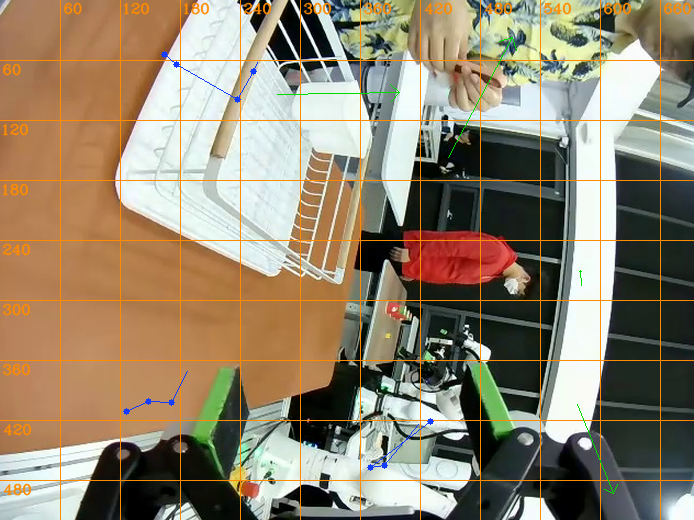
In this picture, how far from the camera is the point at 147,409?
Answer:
About 17.2in from the camera.
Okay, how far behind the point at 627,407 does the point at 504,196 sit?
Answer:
Roughly 52.5in farther from the camera.
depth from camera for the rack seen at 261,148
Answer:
24.7in, roughly.
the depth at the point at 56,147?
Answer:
10.8in.
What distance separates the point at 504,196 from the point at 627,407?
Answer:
Estimated: 132.3in.
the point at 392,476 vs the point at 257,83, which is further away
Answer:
The point at 392,476 is the more distant one.
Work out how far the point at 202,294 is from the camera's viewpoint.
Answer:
It's about 21.0in away.
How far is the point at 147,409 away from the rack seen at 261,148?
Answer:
Looks like 17.1in.
